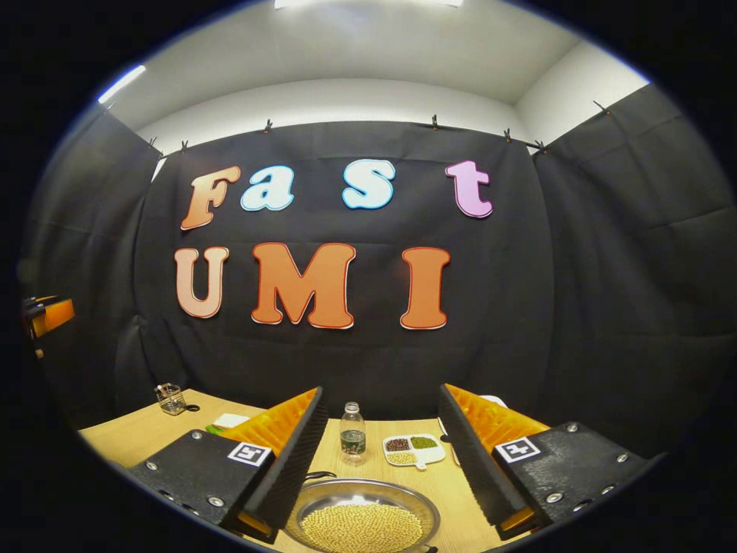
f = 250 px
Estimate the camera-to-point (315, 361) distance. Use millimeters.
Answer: 763
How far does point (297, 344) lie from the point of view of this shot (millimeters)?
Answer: 767
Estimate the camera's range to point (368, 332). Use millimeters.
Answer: 775
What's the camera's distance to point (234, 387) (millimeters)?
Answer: 750
